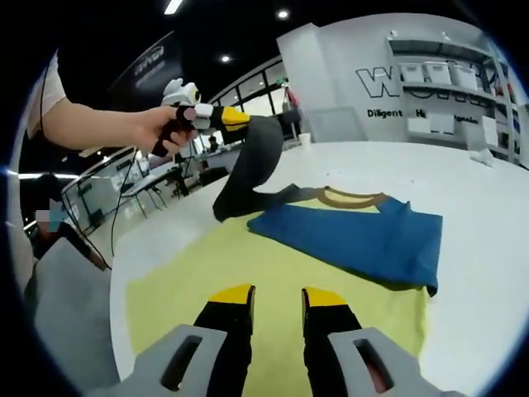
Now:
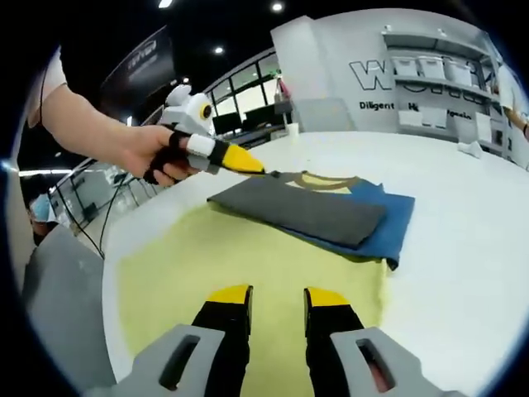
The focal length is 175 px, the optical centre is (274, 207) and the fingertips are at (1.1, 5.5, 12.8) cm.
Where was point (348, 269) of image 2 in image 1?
[388, 298]
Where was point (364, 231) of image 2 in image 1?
[398, 254]
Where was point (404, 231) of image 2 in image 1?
[437, 254]
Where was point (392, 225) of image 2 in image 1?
[425, 247]
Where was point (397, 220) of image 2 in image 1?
[429, 242]
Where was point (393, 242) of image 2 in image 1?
[429, 266]
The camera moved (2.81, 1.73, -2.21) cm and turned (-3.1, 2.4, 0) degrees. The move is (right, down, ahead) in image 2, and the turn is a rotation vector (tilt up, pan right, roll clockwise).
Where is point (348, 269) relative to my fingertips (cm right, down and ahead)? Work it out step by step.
Same point in image 1: (388, 298)
Lens distortion: too large to triangulate
Estimated depth ≈ 15.1 cm
Right of the camera ≈ 7.1 cm
Down from the camera ≈ 6.0 cm
Offset = (right, down, depth) − fingertips = (7.1, 6.0, 15.1) − (1.1, 5.5, 12.8) = (6.0, 0.5, 2.3) cm
Between the fingers? no
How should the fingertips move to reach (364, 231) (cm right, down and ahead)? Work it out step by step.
Same point in image 1: (398, 254)
Lens distortion: too large to triangulate
Estimated depth ≈ 18.0 cm
Right of the camera ≈ 10.1 cm
Down from the camera ≈ 2.7 cm
Offset = (right, down, depth) − fingertips = (10.1, 2.7, 18.0) − (1.1, 5.5, 12.8) = (9.0, -2.8, 5.2) cm
Between the fingers? no
